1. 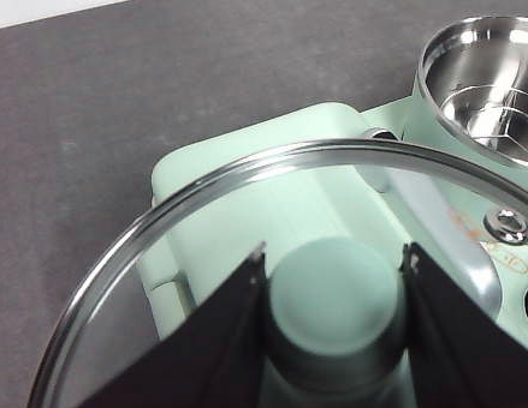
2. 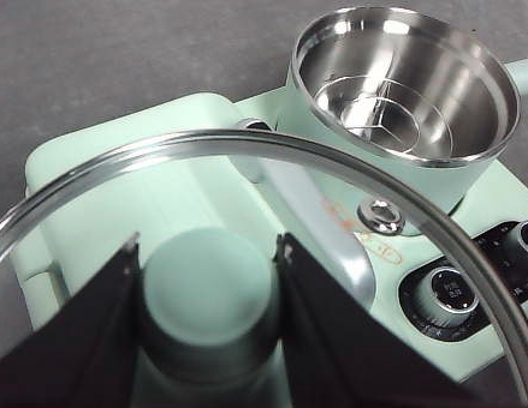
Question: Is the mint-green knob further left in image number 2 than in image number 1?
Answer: yes

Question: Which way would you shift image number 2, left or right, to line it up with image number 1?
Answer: right

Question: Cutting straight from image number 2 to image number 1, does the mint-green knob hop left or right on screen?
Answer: right

